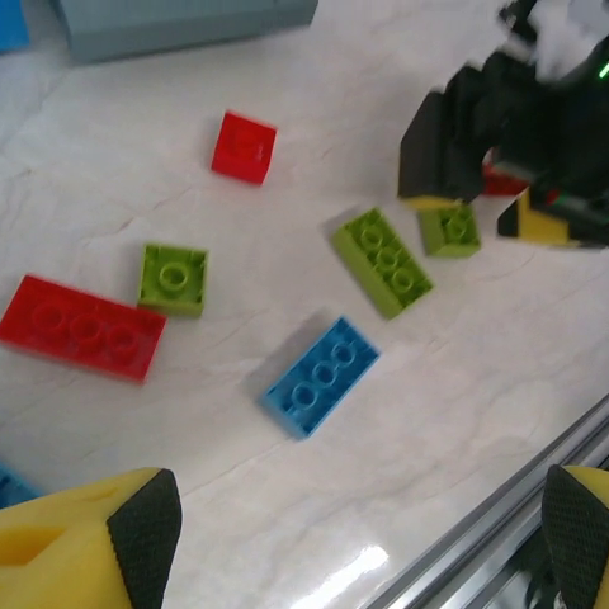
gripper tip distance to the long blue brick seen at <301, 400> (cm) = 16.8
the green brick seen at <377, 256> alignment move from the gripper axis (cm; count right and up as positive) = (+1.2, -3.3)
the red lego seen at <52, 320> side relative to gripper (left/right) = left
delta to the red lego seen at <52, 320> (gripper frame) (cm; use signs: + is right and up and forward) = (-13.8, -3.1, +13.0)
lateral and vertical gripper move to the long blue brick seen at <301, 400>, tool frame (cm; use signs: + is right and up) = (-2.9, -8.5)
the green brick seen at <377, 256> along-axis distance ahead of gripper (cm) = 21.6
